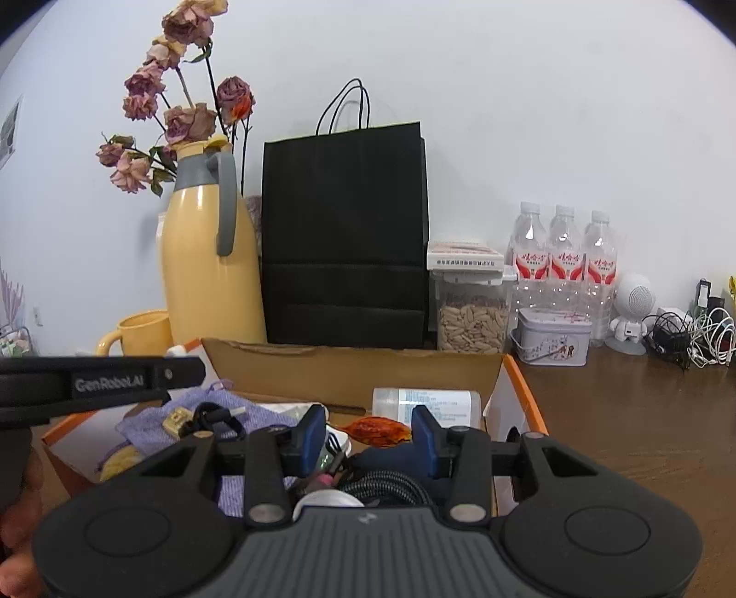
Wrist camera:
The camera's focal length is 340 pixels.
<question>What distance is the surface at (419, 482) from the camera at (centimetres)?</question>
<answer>18.4 centimetres or so.</answer>
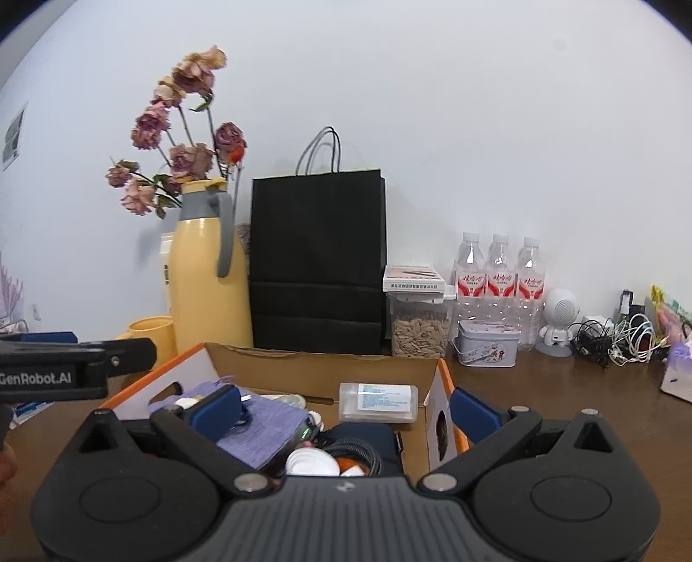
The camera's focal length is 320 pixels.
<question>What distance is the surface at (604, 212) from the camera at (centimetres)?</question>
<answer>51.4 centimetres or so.</answer>
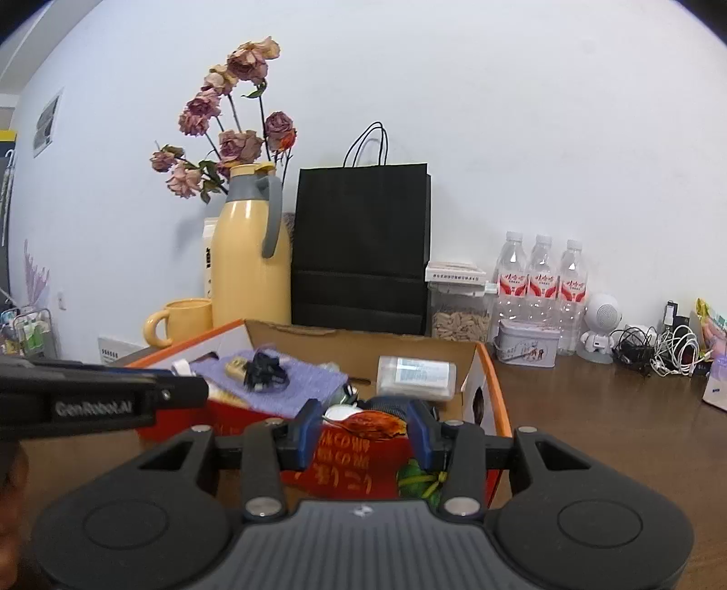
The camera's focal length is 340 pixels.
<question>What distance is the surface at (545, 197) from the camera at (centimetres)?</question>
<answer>57.4 centimetres or so.</answer>
